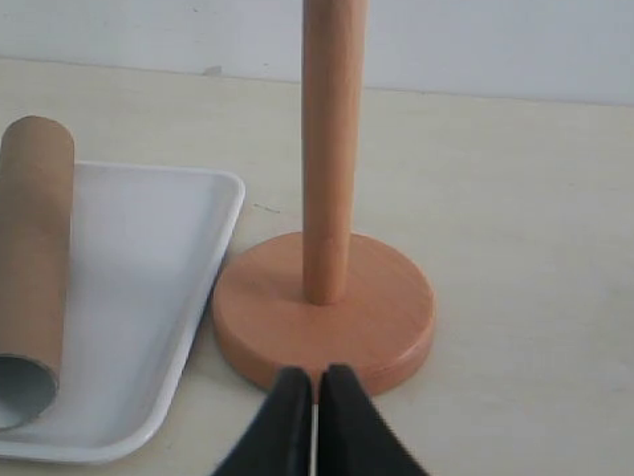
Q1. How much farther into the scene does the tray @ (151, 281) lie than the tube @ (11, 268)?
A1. 63 mm

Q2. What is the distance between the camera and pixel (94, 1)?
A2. 680 mm

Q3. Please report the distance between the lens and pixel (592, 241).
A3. 455 mm

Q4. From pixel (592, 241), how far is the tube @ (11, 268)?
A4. 369 mm

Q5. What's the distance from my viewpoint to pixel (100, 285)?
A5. 412 mm

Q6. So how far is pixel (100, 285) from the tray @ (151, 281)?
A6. 31 mm

